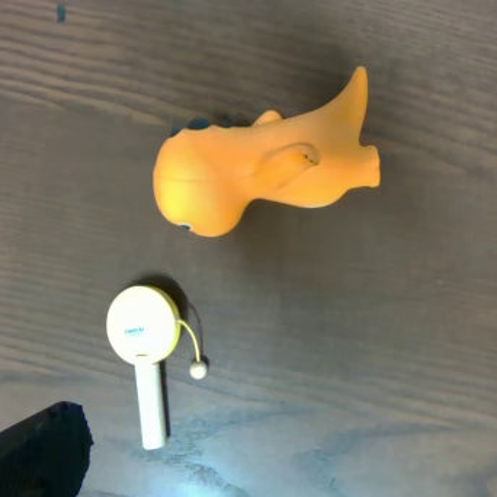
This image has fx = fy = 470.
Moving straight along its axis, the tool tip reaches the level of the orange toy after 188 millimeters.
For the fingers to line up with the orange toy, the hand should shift 5 millimeters to the left.
